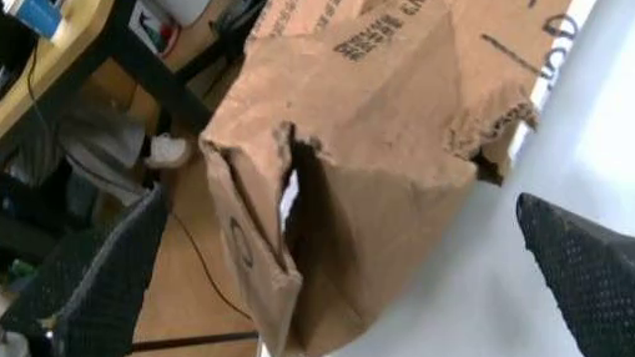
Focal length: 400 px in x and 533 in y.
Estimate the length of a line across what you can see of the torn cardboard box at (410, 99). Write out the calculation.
True size ≈ 10.1 cm
Opposite edges: (258, 20), (504, 148)
Size in the image = √((504 - 258)² + (148 - 20)²) = 277 px
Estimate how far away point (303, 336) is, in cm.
13.9
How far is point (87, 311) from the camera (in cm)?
7.8
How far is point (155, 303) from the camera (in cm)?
165.8
